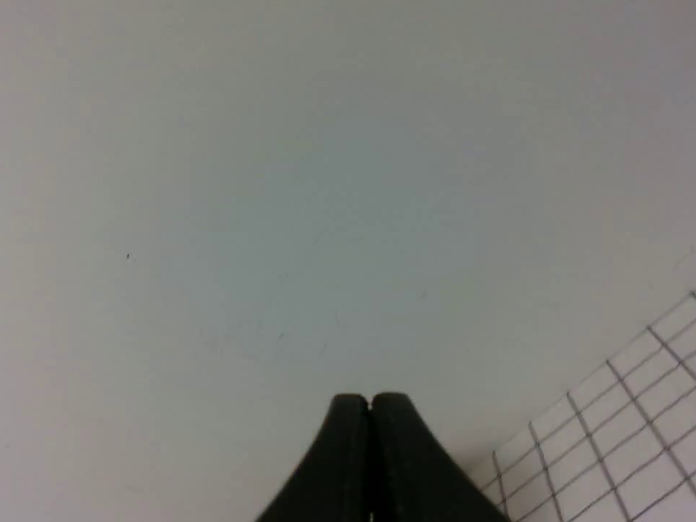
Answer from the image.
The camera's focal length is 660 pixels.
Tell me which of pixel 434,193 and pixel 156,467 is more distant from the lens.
pixel 156,467
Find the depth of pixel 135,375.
0.628 meters
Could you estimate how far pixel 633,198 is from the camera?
0.564 meters
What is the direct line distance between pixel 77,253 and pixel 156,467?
0.234 meters
